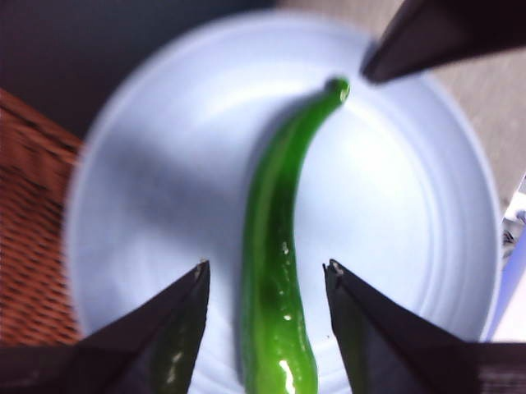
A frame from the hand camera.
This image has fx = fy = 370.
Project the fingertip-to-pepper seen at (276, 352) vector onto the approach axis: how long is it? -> 3.8 centimeters.
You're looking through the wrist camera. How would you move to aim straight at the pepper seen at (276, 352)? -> 0.4 centimeters to the right, 7.1 centimeters down.
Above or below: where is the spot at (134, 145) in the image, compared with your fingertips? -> Above.
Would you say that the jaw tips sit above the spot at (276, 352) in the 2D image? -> Yes.
